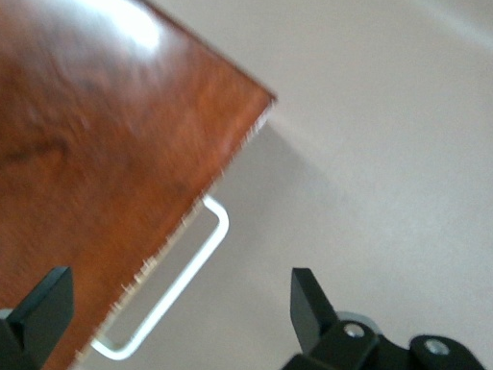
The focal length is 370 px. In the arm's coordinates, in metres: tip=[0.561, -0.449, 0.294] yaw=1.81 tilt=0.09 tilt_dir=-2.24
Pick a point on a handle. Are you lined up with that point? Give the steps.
Handle: pixel (140, 332)
Where the gripper would land: (210, 191)
Offset right in the image ≈ -0.094 m
Offset up in the image ≈ -0.182 m
Image right, in the arm's axes = (cos(yaw), sin(yaw)) = (cos(1.81), sin(1.81)) = (-0.237, 0.972)
Image up, in the arm's axes = (-sin(yaw), cos(yaw)) = (-0.972, -0.237)
Move = offset right × image right + offset up × image up = -0.094 × (-0.237, 0.972) + (-0.182) × (-0.972, -0.237) = (0.199, -0.048) m
New position = tip + move = (0.561, -0.449) + (0.199, -0.048) = (0.760, -0.497) m
Distance to move = √(0.199² + (-0.048)²) = 0.205 m
Lined up (within 0.02 m)? 0.205 ≥ 0.02, so no
